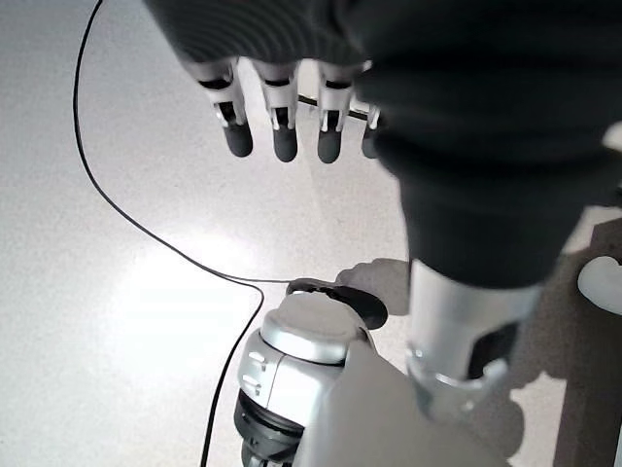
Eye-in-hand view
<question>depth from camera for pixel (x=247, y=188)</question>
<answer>0.617 m</answer>
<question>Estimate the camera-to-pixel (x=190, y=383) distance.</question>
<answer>0.548 m</answer>
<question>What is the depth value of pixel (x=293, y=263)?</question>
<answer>0.591 m</answer>
